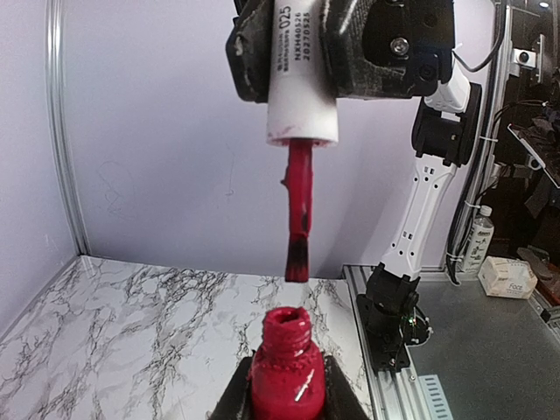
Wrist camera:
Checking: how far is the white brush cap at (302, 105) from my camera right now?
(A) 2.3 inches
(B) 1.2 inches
A
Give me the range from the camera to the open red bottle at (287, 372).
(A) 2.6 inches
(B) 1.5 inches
A
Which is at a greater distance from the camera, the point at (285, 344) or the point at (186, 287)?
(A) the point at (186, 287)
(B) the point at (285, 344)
A
